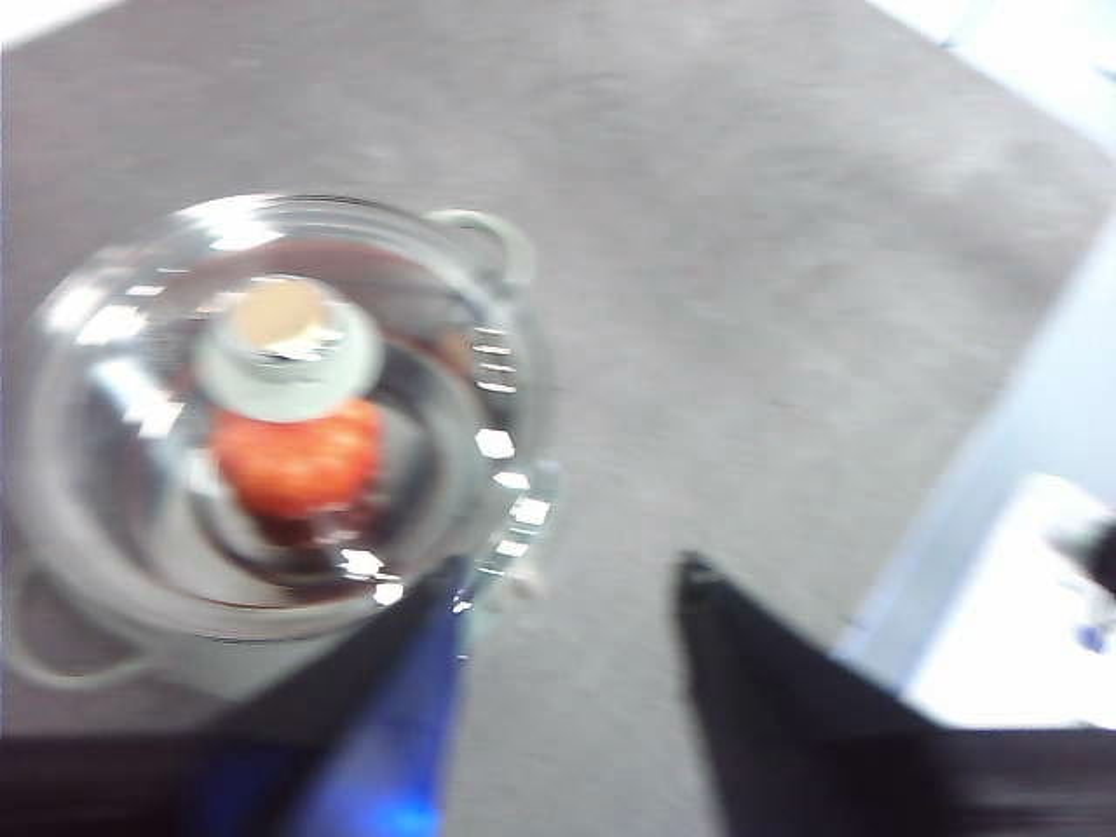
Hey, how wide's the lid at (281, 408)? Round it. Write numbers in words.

nine inches

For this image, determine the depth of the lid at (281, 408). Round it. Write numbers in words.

thirteen inches

